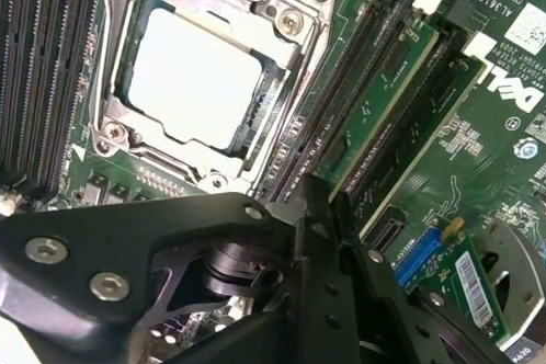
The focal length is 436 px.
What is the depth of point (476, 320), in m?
0.133
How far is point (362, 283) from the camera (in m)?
0.115
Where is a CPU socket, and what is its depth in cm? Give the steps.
Position in the image: (197, 73)
Opposite edges: (101, 62), (306, 88)
Span in the image = sqrt((306 - 101)^2 + (88 - 62)^2) = 207 px
Physical span ≈ 7.8 cm
Distance = focal length * physical span / span in the image = 436 * 7.8 / 207 = 16.4 cm
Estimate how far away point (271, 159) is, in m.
0.176
